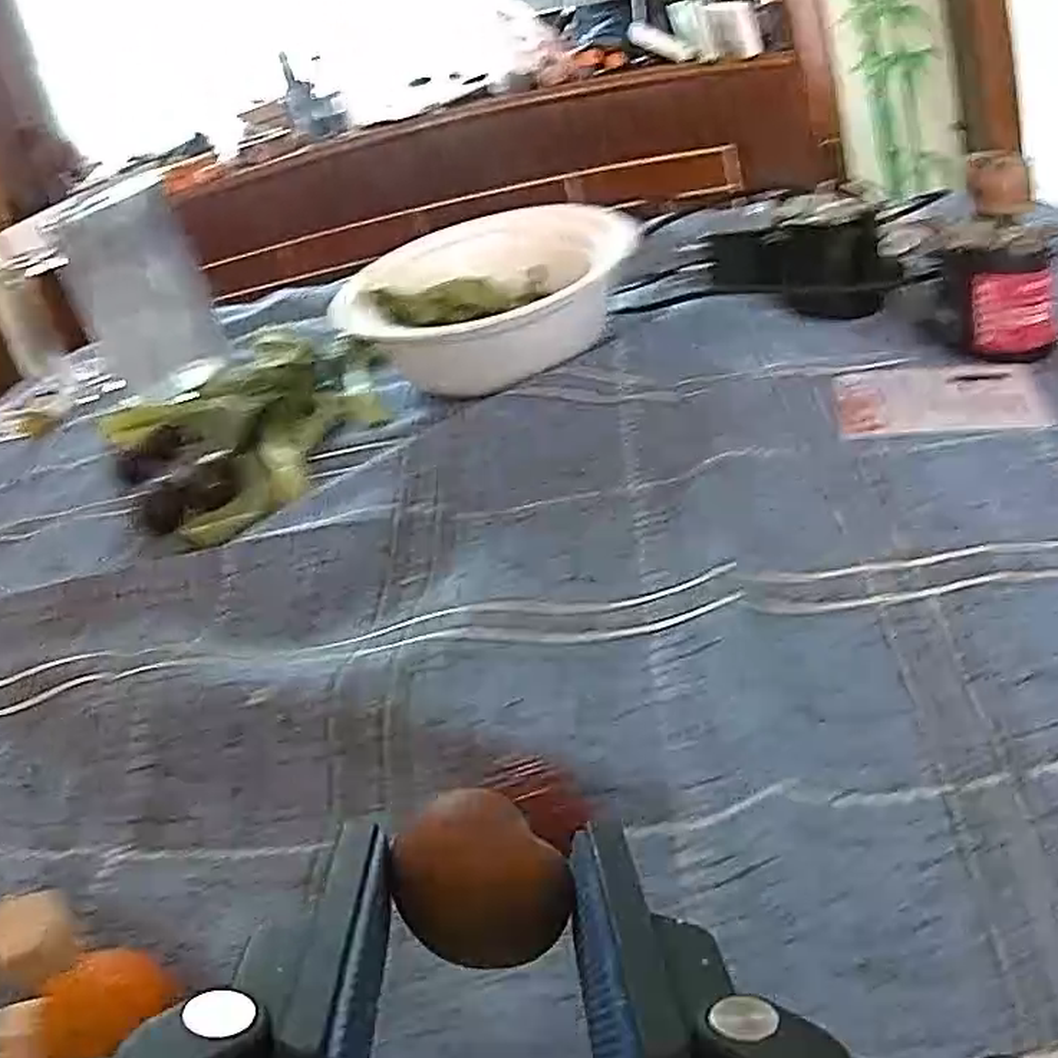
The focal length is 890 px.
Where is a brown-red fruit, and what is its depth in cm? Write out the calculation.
Position in the image: (485, 892)
Endpoints: (418, 817), (540, 954)
Size in pixels = sqrt((540 - 418)^2 + (954 - 817)^2) = 183 px
True size: about 2.5 cm
Depth = focal length * true size / size in pixels = 890 * 2.5 / 183 = 12.2 cm
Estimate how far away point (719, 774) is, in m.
0.201
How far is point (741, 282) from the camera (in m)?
0.436
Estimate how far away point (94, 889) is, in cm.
22.1
